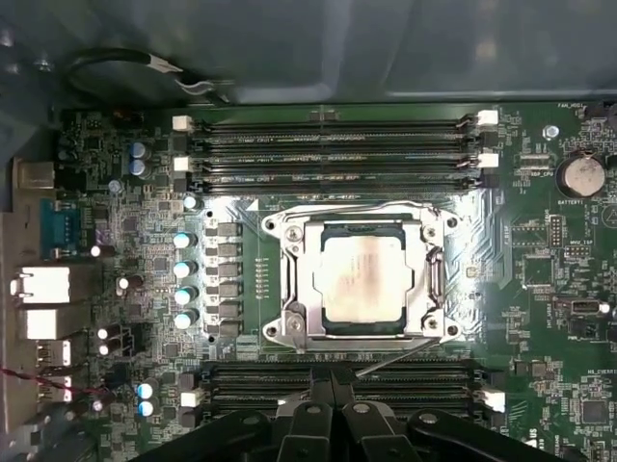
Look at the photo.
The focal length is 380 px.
Need depth of the cpu cover located at (359,222) from the camera.
194 mm
Depth to the point at (430,114), please.
197 mm
Report the point-to-point distance between the cpu cover located at (359,222) and the motherboard located at (116,173).
131 mm
At what distance from the camera does the motherboard located at (116,173) appear?
203 mm
